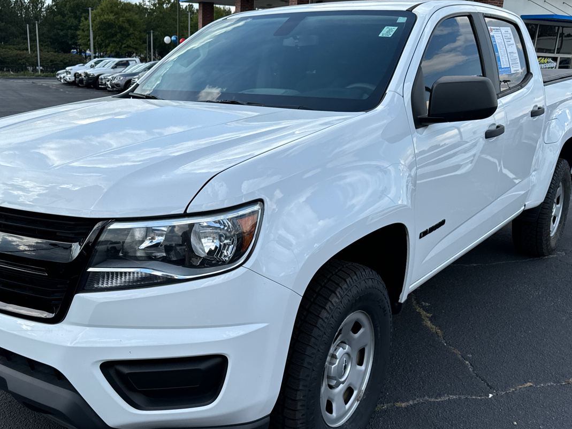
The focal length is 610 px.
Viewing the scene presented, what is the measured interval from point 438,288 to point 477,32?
1.89 metres

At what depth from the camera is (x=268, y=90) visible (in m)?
3.14

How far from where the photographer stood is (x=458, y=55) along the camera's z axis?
140 inches

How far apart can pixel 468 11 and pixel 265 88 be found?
1.46m

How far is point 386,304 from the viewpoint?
263 cm

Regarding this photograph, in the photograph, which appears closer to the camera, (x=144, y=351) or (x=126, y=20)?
(x=144, y=351)

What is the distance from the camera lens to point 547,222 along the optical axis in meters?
5.19

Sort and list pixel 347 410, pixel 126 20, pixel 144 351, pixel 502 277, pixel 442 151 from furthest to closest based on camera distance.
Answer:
pixel 126 20 > pixel 502 277 > pixel 442 151 > pixel 347 410 > pixel 144 351

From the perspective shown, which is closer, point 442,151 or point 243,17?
point 442,151

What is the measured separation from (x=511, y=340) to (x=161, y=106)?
2.55 m

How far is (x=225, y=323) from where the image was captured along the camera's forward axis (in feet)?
6.07

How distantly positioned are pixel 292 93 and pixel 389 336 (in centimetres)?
125

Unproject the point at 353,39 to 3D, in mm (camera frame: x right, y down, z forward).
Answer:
(341, -892, 3230)

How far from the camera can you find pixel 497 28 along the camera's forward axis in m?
4.23

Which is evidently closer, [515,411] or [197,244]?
[197,244]

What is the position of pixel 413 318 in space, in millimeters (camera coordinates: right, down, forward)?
(853, 702, 4152)

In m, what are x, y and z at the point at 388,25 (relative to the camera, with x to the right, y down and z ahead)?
(0.52, -0.96, 3.22)

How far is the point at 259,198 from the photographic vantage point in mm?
1949

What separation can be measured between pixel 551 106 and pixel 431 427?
2975 mm

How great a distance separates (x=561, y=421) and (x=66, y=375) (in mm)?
2360

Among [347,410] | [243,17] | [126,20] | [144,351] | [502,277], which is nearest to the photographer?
[144,351]

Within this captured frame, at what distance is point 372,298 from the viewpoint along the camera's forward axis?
8.19 feet

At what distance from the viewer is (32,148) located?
2.24 m
